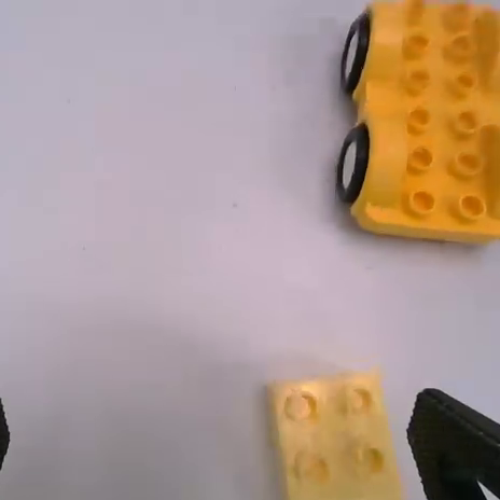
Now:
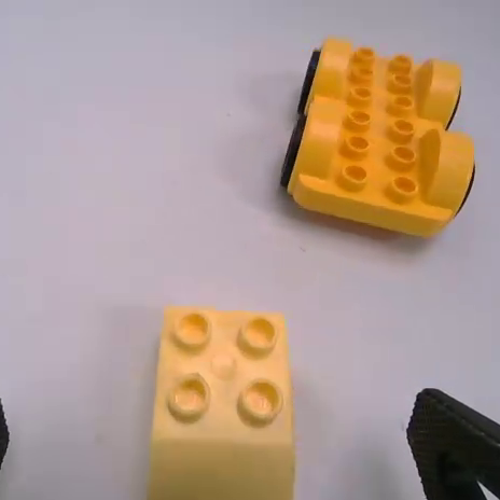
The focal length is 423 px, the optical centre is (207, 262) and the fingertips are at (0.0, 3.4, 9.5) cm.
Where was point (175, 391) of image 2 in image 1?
[299, 464]
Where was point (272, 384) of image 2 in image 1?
[377, 451]
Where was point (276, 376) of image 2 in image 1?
[378, 439]
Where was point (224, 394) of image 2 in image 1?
[339, 462]
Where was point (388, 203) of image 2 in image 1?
[455, 225]
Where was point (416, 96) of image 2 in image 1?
[479, 68]
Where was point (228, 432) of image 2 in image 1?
[349, 494]
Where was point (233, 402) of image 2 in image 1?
[348, 468]
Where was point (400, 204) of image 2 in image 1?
[466, 224]
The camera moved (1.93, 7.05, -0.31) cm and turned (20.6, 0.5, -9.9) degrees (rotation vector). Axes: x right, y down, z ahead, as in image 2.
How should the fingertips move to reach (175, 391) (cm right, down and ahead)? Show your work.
Match in image 1: (299, 464)
Lens distortion: small
Without the rotation = (299, 464) rotated by (-20.6, -0.5, 9.9) degrees = (260, 720)
Shift in y = 720 − 391 = 329 px
Pixels from centre = 720 − 262 = 458 px
Depth = (focal length × move down − pixels from centre × move ahead) ÷ shift = (423 × 7.05 − 458 × (-0.31)) ÷ 329 = (2982.15 − (-141.98)) ÷ 329 = 3124.13 ÷ 329 = 9.5 cm
Right of the camera = (x − centre x) × depth ÷ focal length = (175 − 207) × 9.5 ÷ 423 = -0.7 cm
Down from the camera = (y − centre y) × depth ÷ focal length = (391 − 262) × 9.5 ÷ 423 = 2.9 cm
From the fingertips = (right, down, depth) − fingertips = (-0.7, 2.9, 9.5) − (0.0, 3.4, 9.5) = (-0.7, -0.5, 0.0) cm
Would the fingertips close on that exact spot? yes
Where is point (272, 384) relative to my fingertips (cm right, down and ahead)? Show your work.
Match in image 1: (377, 451)
Lens distortion: small
Without the rotation = (377, 451) rotated by (-20.6, -0.5, 9.9) degrees = (362, 717)
Shift in y = 717 − 384 = 333 px
Pixels from centre = 717 − 262 = 455 px
Depth = (focal length × move down − pixels from centre × move ahead) ÷ shift = (423 × 7.05 − 455 × (-0.31)) ÷ 333 = (2982.15 − (-141.05)) ÷ 333 = 3123.2 ÷ 333 = 9.4 cm
Right of the camera = (x − centre x) × depth ÷ focal length = (272 − 207) × 9.4 ÷ 423 = 1.4 cm
Down from the camera = (y − centre y) × depth ÷ focal length = (384 − 262) × 9.4 ÷ 423 = 2.7 cm
From the fingertips = (right, down, depth) − fingertips = (1.4, 2.7, 9.4) − (0.0, 3.4, 9.5) = (1.4, -0.7, -0.1) cm
Would the fingertips close on that exact spot? yes
